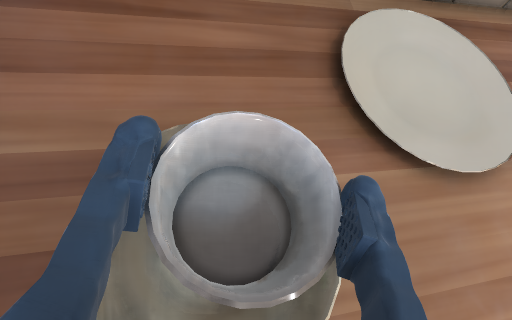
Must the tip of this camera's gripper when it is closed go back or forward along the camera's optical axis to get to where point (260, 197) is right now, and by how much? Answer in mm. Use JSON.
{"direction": "forward", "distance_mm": 36}

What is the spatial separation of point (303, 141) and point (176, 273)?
7.9cm

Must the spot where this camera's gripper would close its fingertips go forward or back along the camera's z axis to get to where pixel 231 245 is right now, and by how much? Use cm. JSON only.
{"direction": "forward", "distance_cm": 2.1}

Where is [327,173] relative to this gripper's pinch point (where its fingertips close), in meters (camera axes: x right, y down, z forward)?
(0.034, -0.001, 0.004)

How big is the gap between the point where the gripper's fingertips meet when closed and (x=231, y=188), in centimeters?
3.8

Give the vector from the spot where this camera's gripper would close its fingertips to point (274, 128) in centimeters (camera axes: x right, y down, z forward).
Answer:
(1.1, -2.2, 1.1)

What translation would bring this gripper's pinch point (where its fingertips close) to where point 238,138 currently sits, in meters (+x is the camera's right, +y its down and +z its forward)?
(-0.007, -0.018, 0.019)

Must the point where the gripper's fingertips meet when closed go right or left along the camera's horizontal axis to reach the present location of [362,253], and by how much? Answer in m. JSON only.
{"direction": "right", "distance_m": 0.039}

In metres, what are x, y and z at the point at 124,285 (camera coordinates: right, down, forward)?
(-0.078, 0.074, 0.182)

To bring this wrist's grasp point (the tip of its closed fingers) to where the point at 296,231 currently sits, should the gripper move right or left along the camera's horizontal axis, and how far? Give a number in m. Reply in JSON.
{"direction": "right", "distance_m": 0.023}

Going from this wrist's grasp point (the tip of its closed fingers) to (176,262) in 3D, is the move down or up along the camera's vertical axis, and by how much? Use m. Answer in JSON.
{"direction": "down", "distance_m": 0.029}

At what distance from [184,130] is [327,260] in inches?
3.13

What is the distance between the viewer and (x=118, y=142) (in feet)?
0.356

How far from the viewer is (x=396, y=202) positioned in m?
0.299

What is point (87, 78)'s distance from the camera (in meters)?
0.278

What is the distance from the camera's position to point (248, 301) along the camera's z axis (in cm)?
10.8

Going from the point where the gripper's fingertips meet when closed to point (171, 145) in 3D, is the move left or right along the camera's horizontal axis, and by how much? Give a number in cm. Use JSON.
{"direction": "left", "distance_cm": 3.3}

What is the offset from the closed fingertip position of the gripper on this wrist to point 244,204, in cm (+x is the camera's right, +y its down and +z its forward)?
(-0.5, 1.7, 3.2)

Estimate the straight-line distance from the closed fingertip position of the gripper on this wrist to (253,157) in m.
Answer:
0.033

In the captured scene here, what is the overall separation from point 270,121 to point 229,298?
0.256 ft
